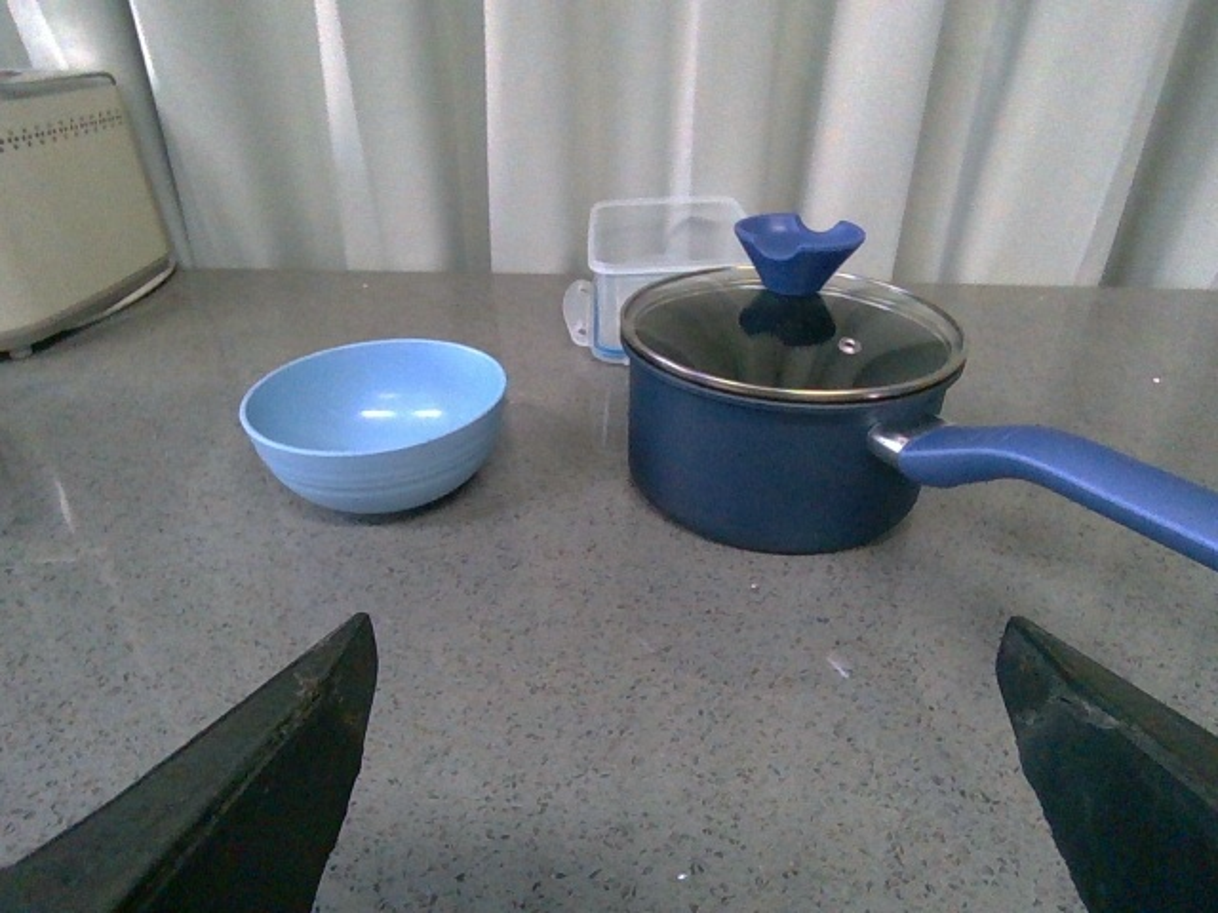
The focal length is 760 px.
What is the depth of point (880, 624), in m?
0.327
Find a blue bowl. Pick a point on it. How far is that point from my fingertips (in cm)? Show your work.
Where the fingertips would meet: pixel (669, 636), depth ≈ 10.0 cm
Blue bowl: pixel (377, 427), depth ≈ 44.9 cm
Forward = object depth - fingertip depth = 44.9 - 10.0 = 34.9 cm
Right of the fingertips ≈ -14.5 cm
Down from the fingertips ≈ -4.6 cm
Distance = √(forward² + right² + down²) = √(34.9² + (-14.5)² + (-4.6)²) = 38.1 cm
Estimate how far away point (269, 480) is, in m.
0.425
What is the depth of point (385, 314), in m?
0.653
